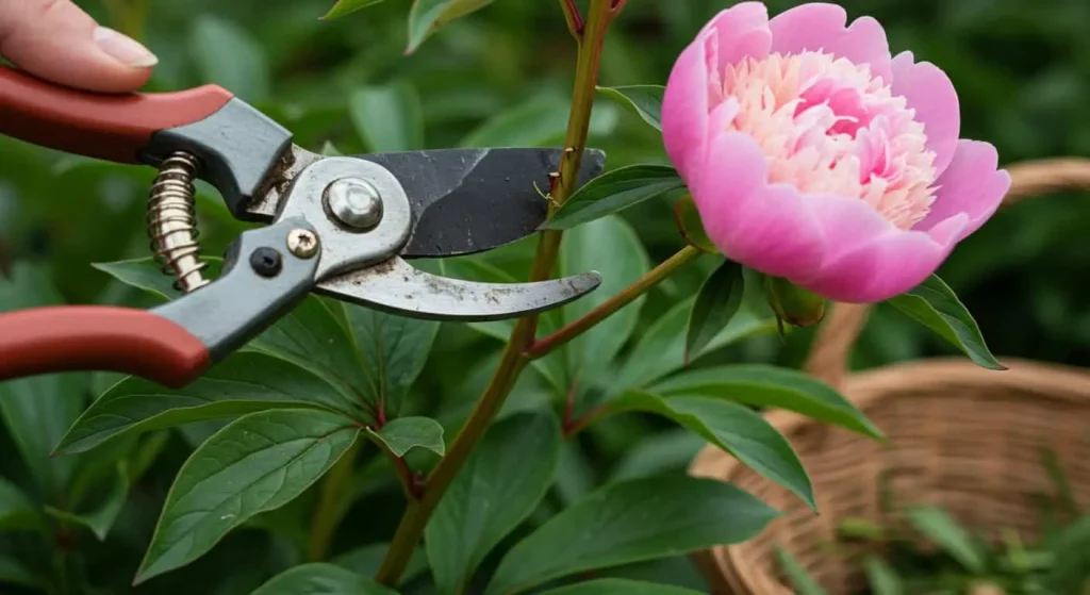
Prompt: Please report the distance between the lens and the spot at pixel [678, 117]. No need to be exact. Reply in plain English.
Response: The camera is separated from the spot at pixel [678, 117] by 31 centimetres.

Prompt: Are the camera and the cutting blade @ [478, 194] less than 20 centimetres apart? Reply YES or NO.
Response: NO

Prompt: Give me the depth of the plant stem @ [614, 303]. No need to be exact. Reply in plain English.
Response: The estimated depth of the plant stem @ [614, 303] from the camera is 34 centimetres.

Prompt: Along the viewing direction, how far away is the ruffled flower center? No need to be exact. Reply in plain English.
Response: By my estimate, the ruffled flower center is 32 centimetres from the camera.

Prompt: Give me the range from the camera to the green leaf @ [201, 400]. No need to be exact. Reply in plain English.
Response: From where the picture was taken, the green leaf @ [201, 400] is about 36 centimetres away.

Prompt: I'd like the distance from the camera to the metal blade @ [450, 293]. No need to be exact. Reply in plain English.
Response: The camera is separated from the metal blade @ [450, 293] by 34 centimetres.

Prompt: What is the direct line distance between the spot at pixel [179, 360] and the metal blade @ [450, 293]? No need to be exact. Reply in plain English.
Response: The straight-line distance between the spot at pixel [179, 360] and the metal blade @ [450, 293] is 6 centimetres.

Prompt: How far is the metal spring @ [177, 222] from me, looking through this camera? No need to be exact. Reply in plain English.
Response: The z-distance from the camera to the metal spring @ [177, 222] is 33 centimetres.

